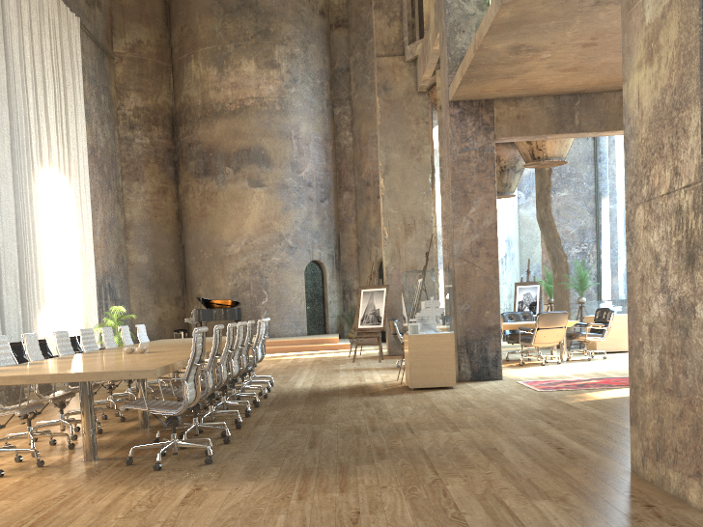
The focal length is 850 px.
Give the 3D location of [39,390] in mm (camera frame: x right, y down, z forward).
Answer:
(-2921, 1175, 7710)

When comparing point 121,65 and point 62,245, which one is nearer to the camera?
point 62,245

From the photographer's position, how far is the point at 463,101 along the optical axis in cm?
1207

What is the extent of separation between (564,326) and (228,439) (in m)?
8.49

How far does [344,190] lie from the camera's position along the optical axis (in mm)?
27467

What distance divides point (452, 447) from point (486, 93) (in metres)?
6.48

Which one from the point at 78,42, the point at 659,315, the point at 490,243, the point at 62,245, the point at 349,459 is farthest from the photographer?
the point at 78,42

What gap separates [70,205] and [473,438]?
15453 millimetres

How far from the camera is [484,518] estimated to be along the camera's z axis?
4.25 m

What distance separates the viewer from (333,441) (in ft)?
22.9

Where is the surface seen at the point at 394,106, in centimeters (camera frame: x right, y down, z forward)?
(91, -336, 1909)

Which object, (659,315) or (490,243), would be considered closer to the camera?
(659,315)

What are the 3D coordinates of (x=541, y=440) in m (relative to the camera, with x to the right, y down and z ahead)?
(1.49, 1.39, 6.62)

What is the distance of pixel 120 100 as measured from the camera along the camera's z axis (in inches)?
1017

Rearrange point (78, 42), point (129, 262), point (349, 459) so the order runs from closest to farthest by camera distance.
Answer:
point (349, 459) → point (78, 42) → point (129, 262)

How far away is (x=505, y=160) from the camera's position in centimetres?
2094

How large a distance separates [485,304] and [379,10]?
958cm

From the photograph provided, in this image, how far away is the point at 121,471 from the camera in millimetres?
5983

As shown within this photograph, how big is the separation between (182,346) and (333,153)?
17961 millimetres

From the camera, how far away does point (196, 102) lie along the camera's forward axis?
26109mm

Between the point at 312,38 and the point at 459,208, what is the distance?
52.6 ft

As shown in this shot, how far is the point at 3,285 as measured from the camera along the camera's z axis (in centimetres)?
1547
